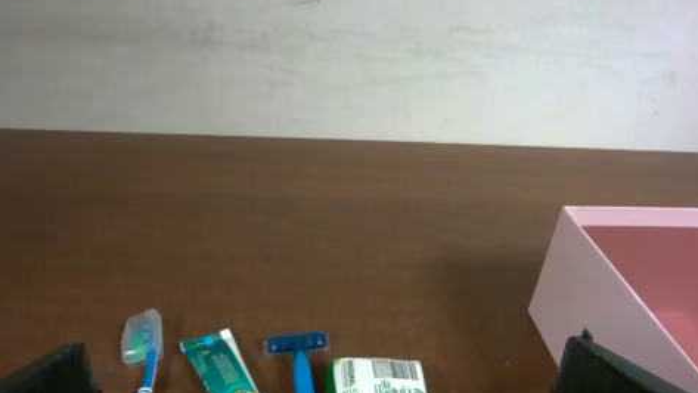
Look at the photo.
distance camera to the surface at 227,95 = 58.7 cm.
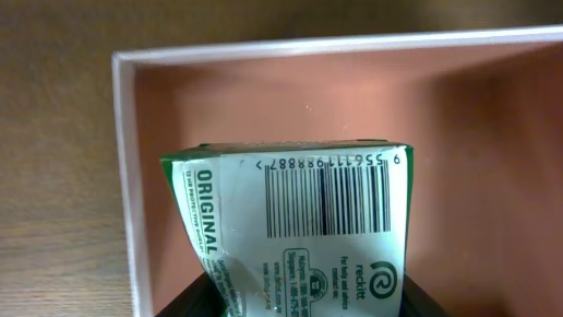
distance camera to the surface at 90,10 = 22.6 cm.
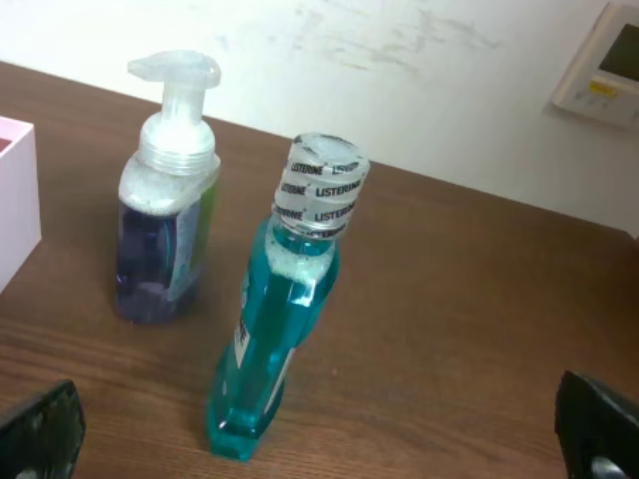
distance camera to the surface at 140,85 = 56.9 cm.
